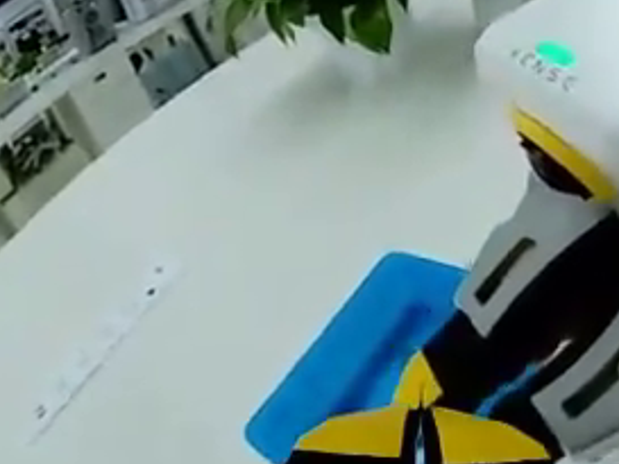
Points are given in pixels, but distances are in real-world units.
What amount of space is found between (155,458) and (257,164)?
0.391 m

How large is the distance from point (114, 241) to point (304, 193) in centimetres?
30.2

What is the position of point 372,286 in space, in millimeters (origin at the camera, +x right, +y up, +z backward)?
(42, -37, -317)

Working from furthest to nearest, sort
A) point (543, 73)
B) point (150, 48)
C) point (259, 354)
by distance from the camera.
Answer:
point (150, 48)
point (259, 354)
point (543, 73)

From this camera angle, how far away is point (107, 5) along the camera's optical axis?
2.703 m

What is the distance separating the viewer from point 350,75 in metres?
0.721

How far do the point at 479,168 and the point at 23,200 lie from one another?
13.148ft

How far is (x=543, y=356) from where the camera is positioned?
5.27 inches

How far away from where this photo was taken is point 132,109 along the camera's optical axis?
2.394 meters

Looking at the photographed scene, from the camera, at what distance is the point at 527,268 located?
13.2cm

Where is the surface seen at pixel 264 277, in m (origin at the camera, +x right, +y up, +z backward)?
(-0.043, -0.043, -0.451)

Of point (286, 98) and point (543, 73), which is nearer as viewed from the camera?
point (543, 73)

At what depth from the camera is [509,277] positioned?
137mm

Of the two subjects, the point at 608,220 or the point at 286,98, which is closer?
the point at 608,220

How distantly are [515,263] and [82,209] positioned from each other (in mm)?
798

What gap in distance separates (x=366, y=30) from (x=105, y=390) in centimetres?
51.2

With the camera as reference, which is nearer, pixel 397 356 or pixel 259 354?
pixel 397 356

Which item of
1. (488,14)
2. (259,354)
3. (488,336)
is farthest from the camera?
(488,14)

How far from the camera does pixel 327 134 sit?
0.604 metres

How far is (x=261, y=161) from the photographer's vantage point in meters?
0.620

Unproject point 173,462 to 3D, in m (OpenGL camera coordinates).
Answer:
(-0.115, -0.182, -0.339)

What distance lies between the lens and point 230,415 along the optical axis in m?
0.352

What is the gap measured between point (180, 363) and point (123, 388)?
0.234ft
